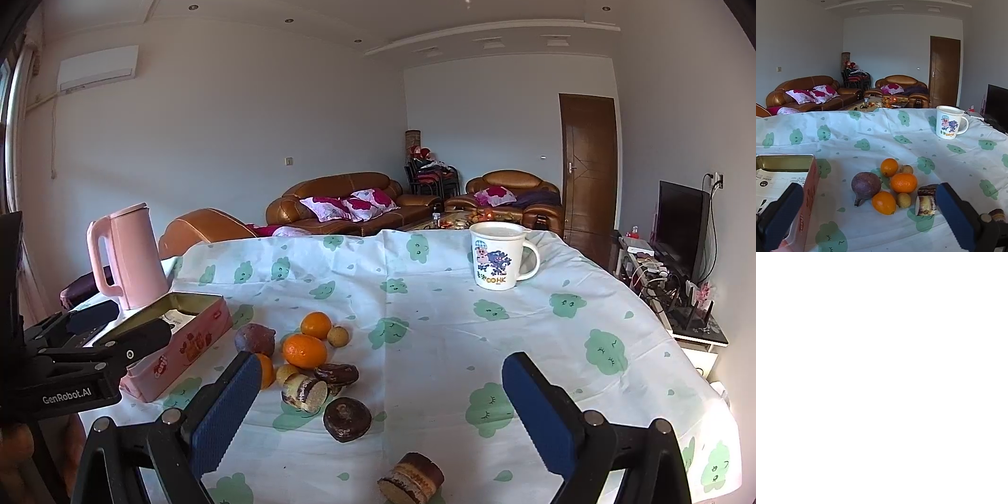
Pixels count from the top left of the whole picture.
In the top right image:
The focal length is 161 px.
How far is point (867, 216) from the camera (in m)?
0.23
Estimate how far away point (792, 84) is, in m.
2.63
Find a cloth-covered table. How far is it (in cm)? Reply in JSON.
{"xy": [874, 143], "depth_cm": 46.6}
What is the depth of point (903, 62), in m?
4.11
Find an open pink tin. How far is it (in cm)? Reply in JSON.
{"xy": [774, 195], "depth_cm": 25.4}
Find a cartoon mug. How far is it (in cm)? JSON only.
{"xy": [950, 122], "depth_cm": 47.1}
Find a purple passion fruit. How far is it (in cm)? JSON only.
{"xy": [866, 186], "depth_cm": 24.4}
